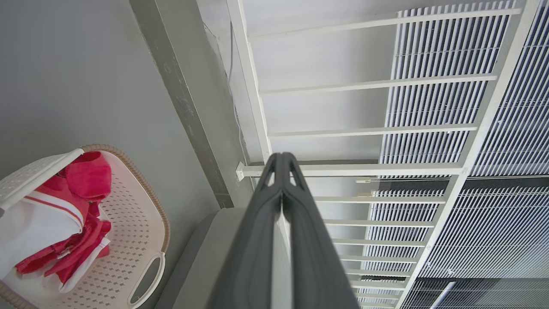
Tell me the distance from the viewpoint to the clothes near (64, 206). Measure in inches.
11.5

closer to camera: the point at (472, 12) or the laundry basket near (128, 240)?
laundry basket near (128, 240)

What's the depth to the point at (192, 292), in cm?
52.2

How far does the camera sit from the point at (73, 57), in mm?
396

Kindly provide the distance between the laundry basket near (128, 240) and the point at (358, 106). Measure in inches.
38.8

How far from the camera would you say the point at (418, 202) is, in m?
0.989

